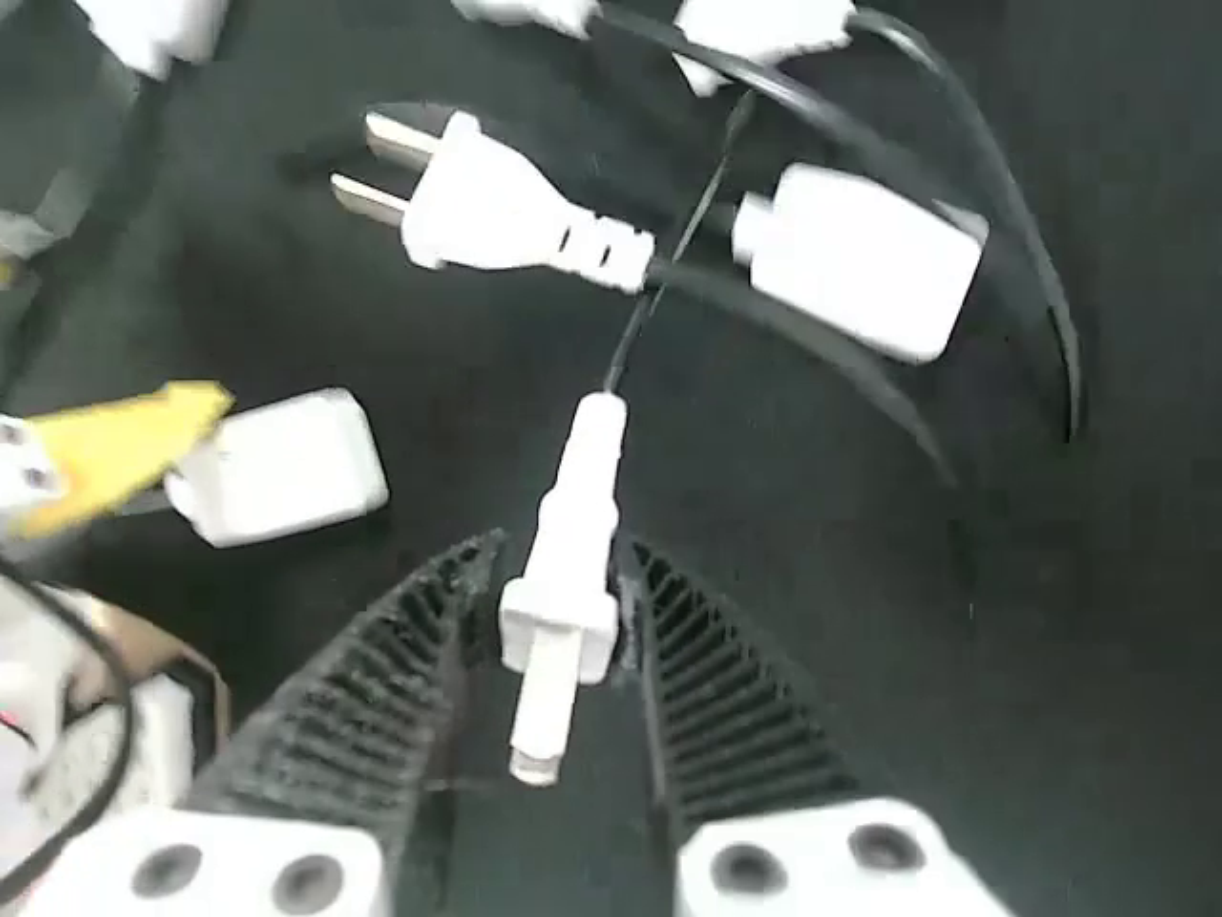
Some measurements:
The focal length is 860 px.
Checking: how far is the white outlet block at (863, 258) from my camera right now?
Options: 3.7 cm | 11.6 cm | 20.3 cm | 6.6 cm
20.3 cm
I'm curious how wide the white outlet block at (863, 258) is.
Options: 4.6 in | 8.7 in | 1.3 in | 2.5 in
1.3 in
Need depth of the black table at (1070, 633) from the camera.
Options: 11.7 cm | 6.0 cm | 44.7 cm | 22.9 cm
22.9 cm
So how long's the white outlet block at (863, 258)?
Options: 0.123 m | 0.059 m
0.059 m
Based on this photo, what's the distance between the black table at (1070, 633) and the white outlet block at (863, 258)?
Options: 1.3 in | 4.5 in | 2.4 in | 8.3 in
4.5 in
